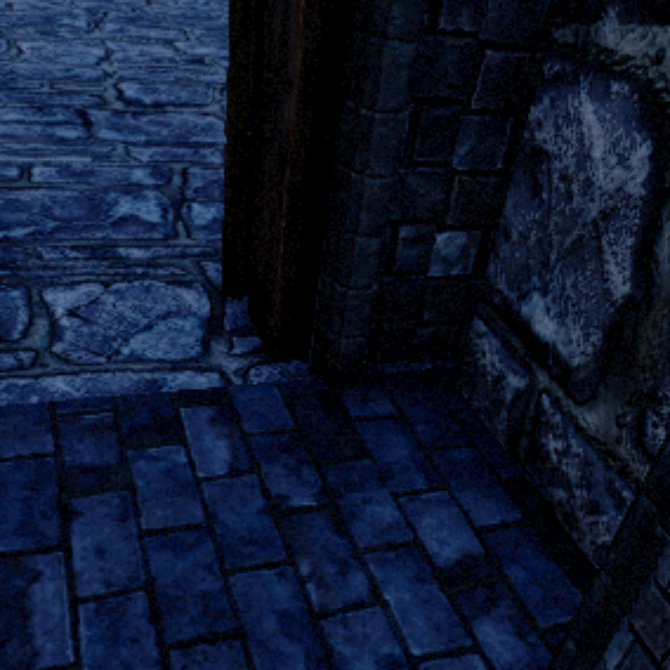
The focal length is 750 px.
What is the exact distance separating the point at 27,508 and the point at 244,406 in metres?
0.78

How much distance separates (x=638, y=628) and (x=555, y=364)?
4.14 feet

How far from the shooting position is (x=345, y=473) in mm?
2310

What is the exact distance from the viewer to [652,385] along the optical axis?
187 cm

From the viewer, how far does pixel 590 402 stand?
6.87ft

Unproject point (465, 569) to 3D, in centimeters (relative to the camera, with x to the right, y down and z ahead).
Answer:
(37, 66, 202)

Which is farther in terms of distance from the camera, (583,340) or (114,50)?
(114,50)

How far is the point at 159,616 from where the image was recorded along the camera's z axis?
1.76 metres

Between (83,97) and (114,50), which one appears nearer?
(83,97)

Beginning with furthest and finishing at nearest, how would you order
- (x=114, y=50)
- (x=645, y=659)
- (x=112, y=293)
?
(x=114, y=50) > (x=112, y=293) > (x=645, y=659)

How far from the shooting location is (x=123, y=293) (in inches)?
121

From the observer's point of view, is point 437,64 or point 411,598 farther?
point 437,64

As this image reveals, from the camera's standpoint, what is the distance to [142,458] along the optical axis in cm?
225

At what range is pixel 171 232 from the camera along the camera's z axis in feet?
11.9

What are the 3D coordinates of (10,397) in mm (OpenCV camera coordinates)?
(-1030, 216, 2423)

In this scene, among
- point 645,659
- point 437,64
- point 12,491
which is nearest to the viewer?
point 645,659

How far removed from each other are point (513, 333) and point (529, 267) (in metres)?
0.22

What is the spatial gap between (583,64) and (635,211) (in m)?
0.44

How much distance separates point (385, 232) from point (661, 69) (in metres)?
0.91

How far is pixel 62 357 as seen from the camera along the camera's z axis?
2650mm

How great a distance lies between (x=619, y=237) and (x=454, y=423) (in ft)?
2.93

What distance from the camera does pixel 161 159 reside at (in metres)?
4.41

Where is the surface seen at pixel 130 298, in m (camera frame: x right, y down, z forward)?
(-0.80, -0.12, 3.06)
